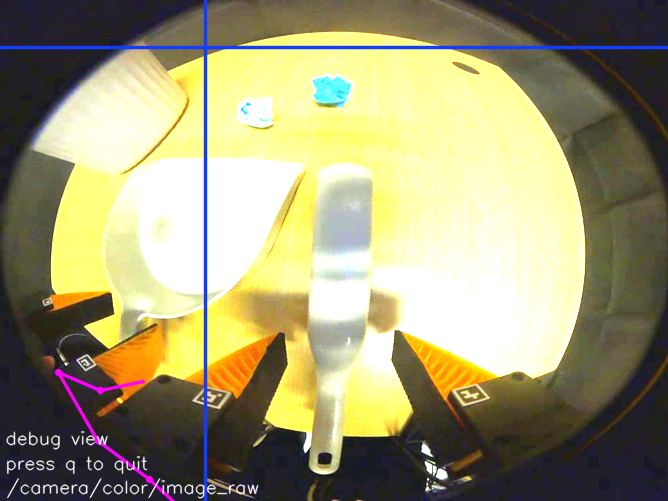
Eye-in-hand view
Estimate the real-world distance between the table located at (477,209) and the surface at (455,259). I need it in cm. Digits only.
6.0
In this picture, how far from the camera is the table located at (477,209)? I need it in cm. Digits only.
17.8
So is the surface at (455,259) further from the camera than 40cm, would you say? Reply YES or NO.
NO
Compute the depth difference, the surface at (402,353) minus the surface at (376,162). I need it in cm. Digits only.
-6.4
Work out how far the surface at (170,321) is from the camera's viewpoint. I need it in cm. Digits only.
18.0
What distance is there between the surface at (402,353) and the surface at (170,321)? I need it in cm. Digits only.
21.9
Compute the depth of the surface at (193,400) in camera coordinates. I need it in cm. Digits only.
5.6
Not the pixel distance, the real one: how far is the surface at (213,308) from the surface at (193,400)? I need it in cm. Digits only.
13.6
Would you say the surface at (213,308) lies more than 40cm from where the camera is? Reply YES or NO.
NO
